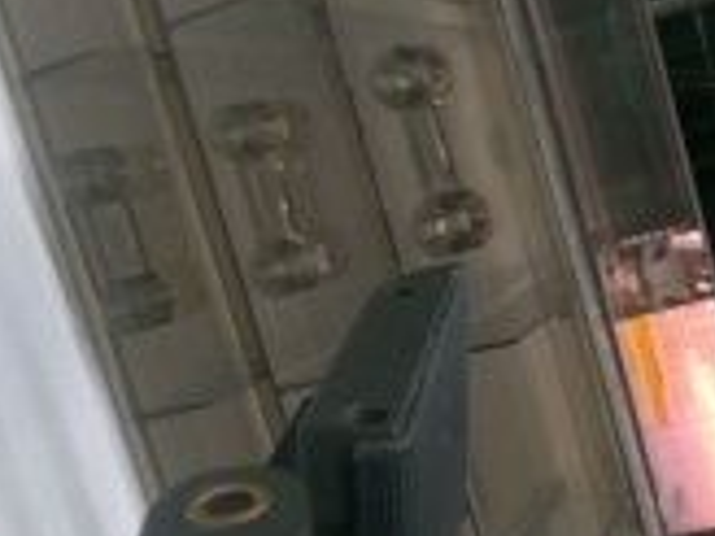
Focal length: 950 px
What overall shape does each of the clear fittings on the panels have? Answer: A dumbbell shape
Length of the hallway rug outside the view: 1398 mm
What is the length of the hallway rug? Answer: 1398 mm
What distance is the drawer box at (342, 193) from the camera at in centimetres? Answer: 17.6 centimeters.
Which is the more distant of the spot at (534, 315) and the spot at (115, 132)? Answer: The spot at (115, 132).
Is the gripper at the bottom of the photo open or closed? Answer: The gripper appears to be closed.
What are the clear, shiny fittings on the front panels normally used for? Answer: Pulling drawers open
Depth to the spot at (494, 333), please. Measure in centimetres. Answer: 16.8 centimeters.
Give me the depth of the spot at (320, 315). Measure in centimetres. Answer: 18.2 centimeters.
